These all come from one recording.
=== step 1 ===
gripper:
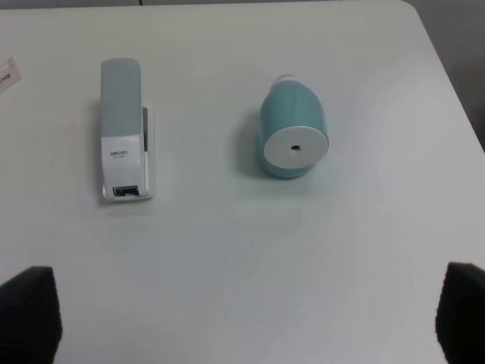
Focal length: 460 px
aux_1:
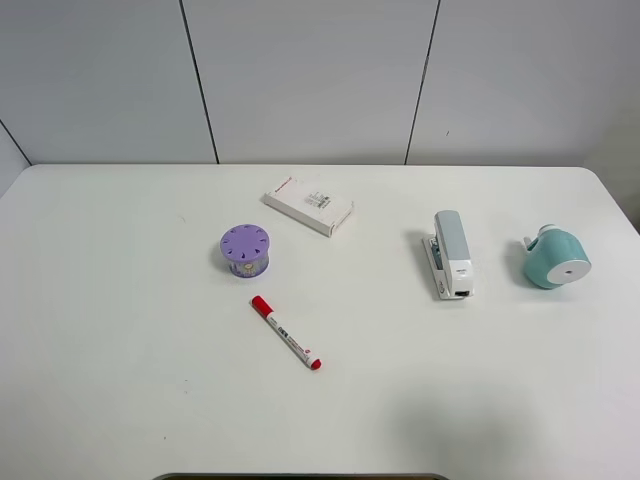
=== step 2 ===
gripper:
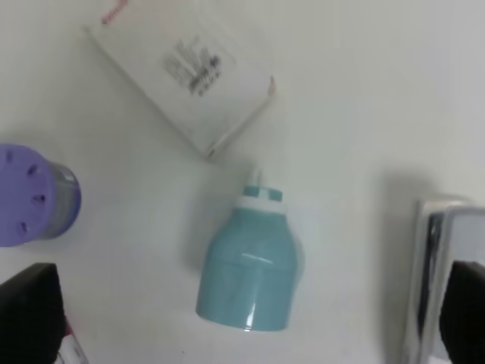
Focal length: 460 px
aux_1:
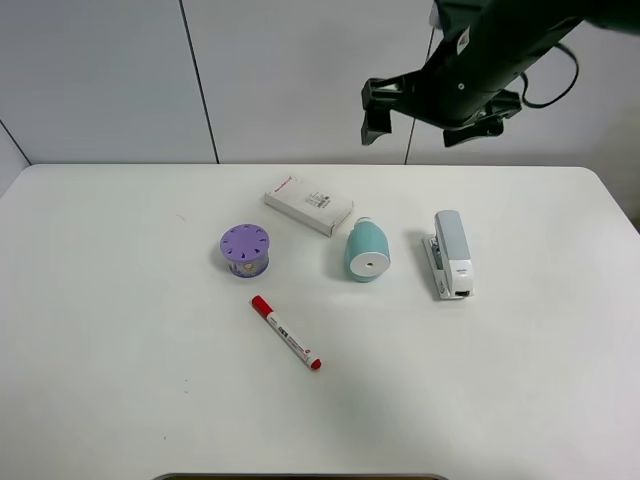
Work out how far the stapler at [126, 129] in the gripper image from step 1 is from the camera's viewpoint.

Approximately 42.2 cm.

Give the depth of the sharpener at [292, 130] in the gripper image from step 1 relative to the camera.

Approximately 39.8 cm.

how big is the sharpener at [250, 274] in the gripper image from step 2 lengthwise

Approximately 8.9 cm.

